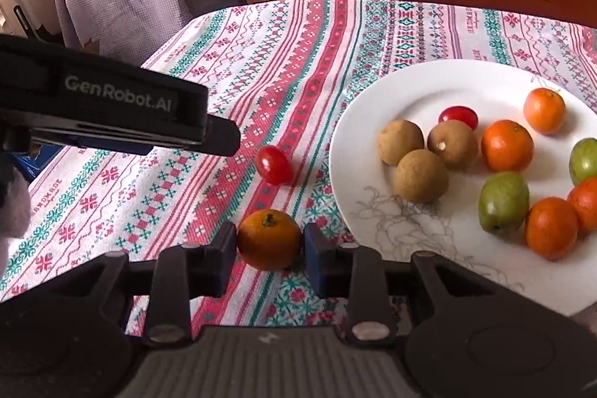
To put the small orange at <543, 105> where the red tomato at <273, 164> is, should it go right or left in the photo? Left.
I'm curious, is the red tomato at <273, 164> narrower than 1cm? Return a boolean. False
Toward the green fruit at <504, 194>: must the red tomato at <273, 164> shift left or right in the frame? Right.
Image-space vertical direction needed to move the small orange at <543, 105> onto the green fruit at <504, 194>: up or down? Down.
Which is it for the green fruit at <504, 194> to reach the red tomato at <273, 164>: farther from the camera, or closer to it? Farther.
